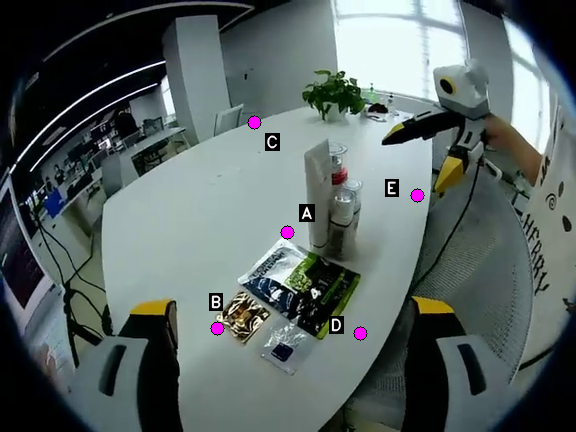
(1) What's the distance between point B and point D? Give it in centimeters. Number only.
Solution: 20
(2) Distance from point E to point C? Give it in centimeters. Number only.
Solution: 119
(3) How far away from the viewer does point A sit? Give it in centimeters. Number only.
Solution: 37
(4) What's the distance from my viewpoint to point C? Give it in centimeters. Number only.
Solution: 123
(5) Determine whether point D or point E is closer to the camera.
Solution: point D
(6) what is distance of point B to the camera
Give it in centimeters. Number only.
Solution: 23
